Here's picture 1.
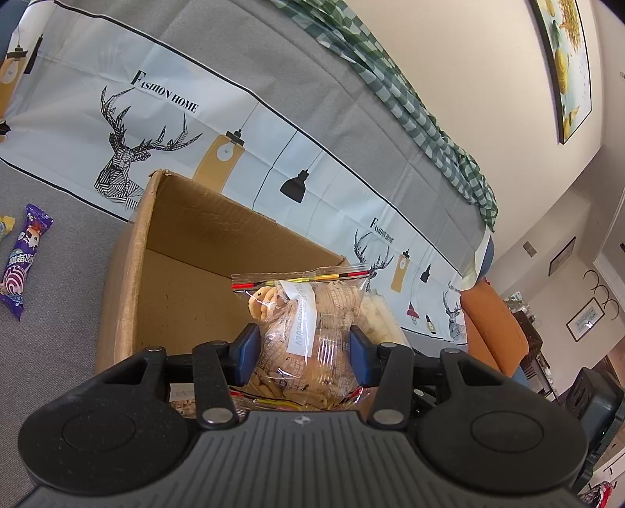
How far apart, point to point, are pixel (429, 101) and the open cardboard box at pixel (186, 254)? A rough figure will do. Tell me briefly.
Best guess: 819mm.

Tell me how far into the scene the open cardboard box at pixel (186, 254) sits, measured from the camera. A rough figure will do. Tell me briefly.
That's 319mm.

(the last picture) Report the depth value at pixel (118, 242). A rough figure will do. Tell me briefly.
Somewhere near 264mm.

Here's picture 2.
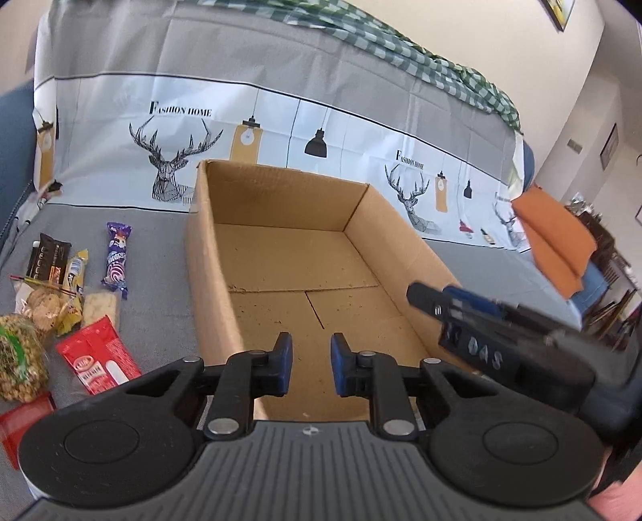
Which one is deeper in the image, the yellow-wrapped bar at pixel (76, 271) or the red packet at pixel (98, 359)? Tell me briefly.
It's the yellow-wrapped bar.

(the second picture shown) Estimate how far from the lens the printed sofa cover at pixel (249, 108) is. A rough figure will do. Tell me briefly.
541mm from the camera.

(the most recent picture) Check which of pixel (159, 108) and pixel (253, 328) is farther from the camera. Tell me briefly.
The farther one is pixel (159, 108).

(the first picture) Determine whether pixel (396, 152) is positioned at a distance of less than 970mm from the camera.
yep

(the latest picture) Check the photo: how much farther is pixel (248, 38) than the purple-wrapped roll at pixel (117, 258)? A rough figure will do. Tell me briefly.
Approximately 149mm.

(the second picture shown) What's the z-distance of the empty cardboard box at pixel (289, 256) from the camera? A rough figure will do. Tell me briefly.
433mm from the camera.

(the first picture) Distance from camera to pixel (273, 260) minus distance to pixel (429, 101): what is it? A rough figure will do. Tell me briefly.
Looks like -366mm.

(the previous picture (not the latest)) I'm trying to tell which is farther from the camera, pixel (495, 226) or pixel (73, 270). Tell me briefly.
Pixel (495, 226), by depth.

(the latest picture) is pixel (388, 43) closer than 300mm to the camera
nope

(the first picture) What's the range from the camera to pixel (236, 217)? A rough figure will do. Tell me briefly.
303mm from the camera.

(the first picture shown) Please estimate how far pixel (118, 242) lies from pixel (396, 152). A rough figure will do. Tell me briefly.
Roughly 633mm.

